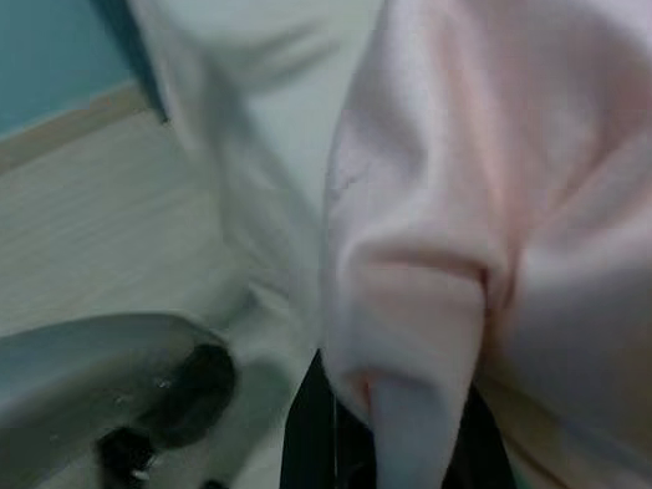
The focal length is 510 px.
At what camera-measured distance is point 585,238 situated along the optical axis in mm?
67

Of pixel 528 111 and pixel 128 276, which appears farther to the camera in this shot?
pixel 128 276

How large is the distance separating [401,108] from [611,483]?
73mm

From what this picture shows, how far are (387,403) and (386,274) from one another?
1.6 centimetres

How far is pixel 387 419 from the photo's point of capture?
0.063 metres

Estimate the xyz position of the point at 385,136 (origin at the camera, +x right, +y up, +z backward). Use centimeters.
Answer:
(0.8, 1.4, -6.5)

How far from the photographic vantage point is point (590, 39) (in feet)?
0.221

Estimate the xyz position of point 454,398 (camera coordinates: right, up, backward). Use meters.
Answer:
(0.016, -0.018, -0.060)

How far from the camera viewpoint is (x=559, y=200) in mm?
70

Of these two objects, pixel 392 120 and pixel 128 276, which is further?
pixel 128 276

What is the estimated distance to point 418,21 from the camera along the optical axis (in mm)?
67

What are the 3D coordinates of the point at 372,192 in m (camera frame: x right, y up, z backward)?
(0.006, 0.007, -0.063)

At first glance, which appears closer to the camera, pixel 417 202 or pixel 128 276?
pixel 417 202

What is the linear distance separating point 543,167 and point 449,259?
2.0 centimetres

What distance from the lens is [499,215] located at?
2.64 inches

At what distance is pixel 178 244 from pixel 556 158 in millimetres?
856

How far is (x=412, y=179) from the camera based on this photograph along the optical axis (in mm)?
64

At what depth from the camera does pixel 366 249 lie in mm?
61

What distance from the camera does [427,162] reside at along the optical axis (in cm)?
6.5

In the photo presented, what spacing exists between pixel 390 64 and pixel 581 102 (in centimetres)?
2.7
